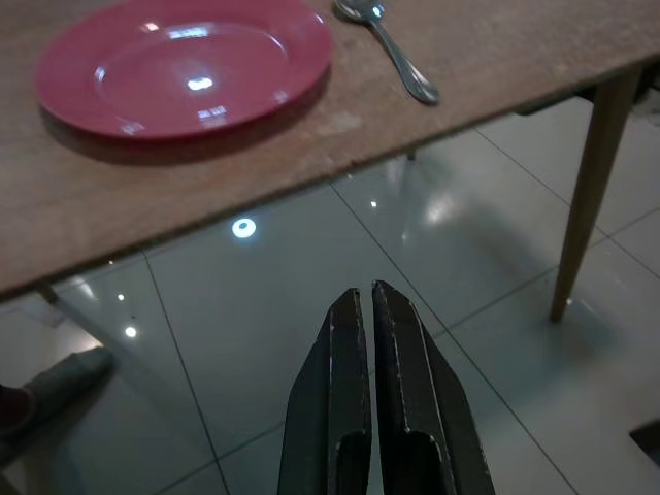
**Question:** closer to camera: pixel (202, 180) or pixel (307, 65)?
A) pixel (307, 65)
B) pixel (202, 180)
**Answer:** B

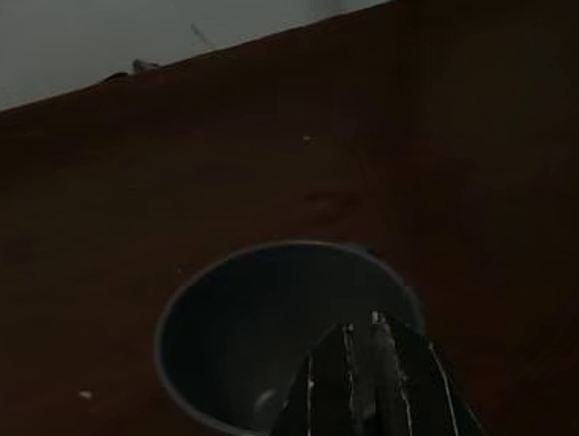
**Question:** closer to camera: pixel (152, 245) or pixel (376, 359)?
A) pixel (152, 245)
B) pixel (376, 359)
**Answer:** B

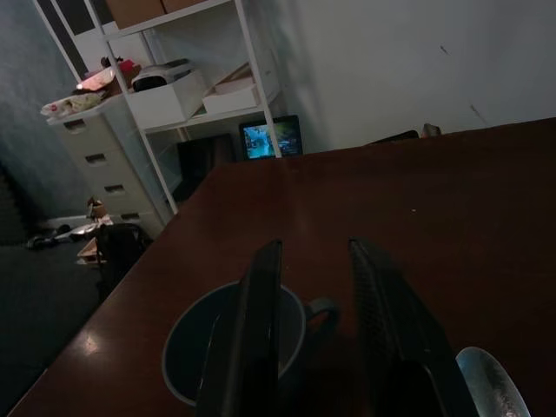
**Question:** closer to camera: pixel (184, 208) or pixel (157, 23)?
A) pixel (157, 23)
B) pixel (184, 208)
**Answer:** B

